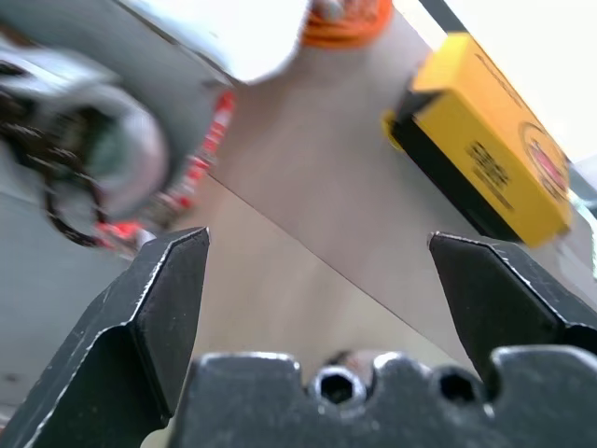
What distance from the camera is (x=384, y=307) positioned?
285 mm

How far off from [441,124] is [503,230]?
0.129m

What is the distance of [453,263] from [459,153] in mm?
276

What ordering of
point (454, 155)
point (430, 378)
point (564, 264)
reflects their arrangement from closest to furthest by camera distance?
point (430, 378) < point (454, 155) < point (564, 264)

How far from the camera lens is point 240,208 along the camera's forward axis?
0.759 ft

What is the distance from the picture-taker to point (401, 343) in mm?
282

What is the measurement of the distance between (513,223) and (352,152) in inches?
6.96

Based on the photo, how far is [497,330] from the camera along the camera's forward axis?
73mm

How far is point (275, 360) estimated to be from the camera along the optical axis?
55 millimetres

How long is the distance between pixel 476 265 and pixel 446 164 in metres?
0.292

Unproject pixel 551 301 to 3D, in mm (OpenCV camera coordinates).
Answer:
(44, 13, 62)

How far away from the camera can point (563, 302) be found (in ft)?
0.202

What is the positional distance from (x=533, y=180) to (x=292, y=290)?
245 millimetres

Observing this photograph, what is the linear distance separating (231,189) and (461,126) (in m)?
0.212

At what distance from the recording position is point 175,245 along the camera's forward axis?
77 millimetres

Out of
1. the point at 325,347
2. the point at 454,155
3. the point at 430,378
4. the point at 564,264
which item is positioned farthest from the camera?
the point at 564,264

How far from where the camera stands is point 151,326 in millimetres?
60

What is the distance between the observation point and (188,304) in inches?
3.17

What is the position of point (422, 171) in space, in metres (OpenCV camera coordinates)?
(0.129, -0.053, 0.369)

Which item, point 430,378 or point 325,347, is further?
point 325,347

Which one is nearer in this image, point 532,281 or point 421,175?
point 532,281

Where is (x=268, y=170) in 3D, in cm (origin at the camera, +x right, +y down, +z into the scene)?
(-1.7, -3.6, 25.2)

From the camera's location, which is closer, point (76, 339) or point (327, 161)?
point (76, 339)
